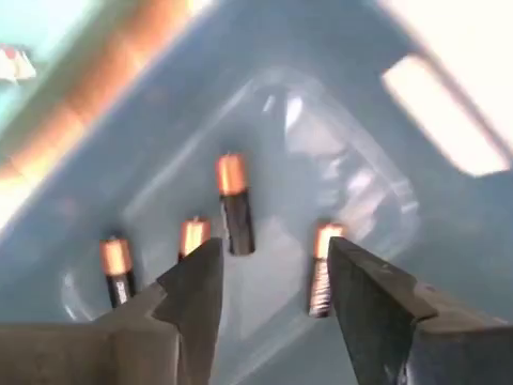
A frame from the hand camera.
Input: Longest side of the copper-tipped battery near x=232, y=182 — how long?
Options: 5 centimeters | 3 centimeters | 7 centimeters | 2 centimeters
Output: 5 centimeters
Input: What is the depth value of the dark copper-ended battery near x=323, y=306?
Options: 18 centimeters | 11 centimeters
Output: 18 centimeters
